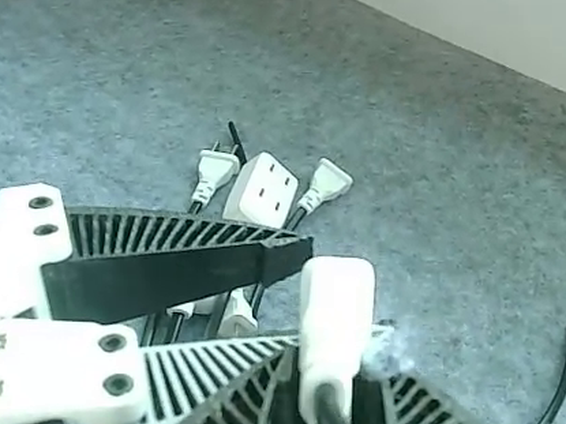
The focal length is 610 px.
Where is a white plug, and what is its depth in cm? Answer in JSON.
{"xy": [336, 311], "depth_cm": 12.2}
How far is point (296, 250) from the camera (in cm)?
18.2
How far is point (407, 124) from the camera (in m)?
0.412
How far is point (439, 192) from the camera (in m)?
0.370
